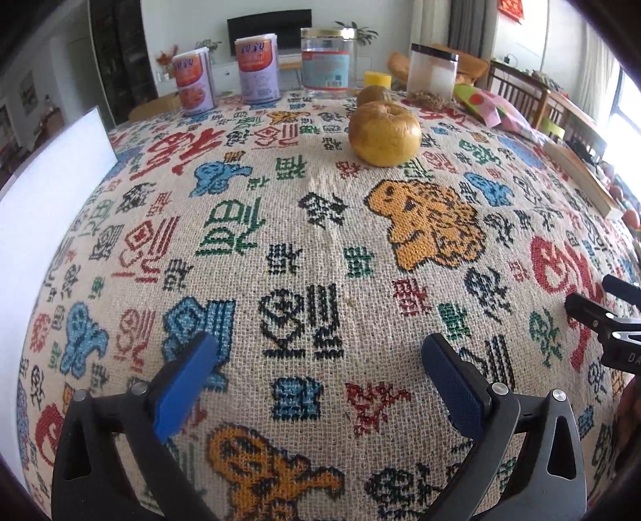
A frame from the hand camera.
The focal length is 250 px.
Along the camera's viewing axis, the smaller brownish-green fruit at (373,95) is 9.9 inches out.
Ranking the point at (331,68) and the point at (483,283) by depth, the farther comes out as the point at (331,68).
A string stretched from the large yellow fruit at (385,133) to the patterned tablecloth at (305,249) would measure 4.4 inches.
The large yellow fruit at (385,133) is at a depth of 6.5 inches.
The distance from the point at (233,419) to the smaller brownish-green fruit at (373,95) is 13.5 inches.
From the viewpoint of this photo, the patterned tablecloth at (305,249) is 5.8 inches away.
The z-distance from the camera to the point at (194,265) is 5.6 inches.
